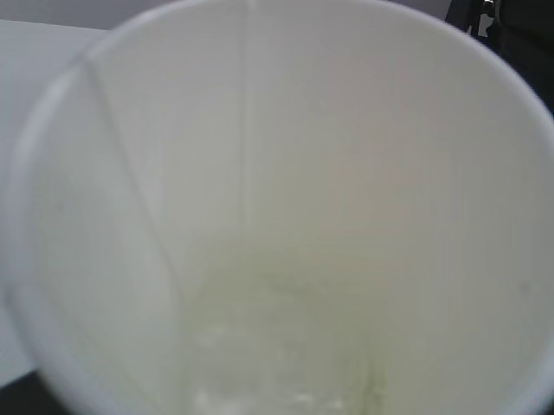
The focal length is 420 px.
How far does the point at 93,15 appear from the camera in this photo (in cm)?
57.6
